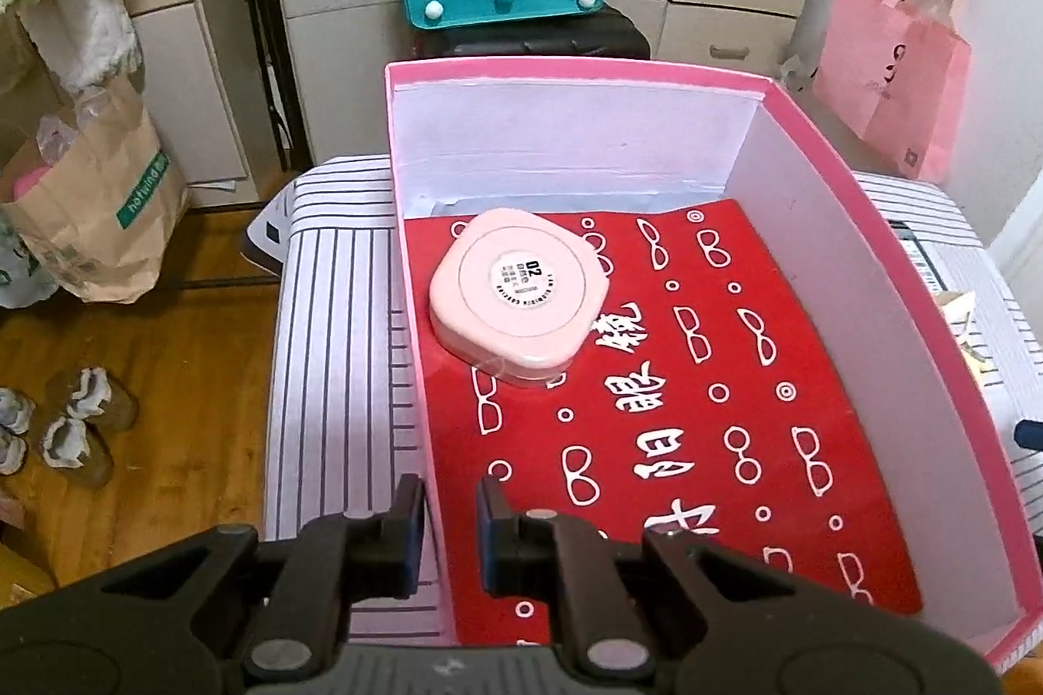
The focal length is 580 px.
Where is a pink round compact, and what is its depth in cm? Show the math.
Position in the image: (516, 291)
Opposite edges: (444, 259), (587, 333)
Apparent span = √((587 − 444)² + (333 − 259)²) = 161 px
Actual span ≈ 7.2 cm
Distance from the camera = focal length × actual span / apparent span = 580 × 7.2 / 161 = 25.9 cm
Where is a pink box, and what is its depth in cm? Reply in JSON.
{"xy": [546, 135], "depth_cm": 27.5}
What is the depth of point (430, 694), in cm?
5.3
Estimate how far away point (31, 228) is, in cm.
74.6
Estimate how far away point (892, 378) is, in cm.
19.5
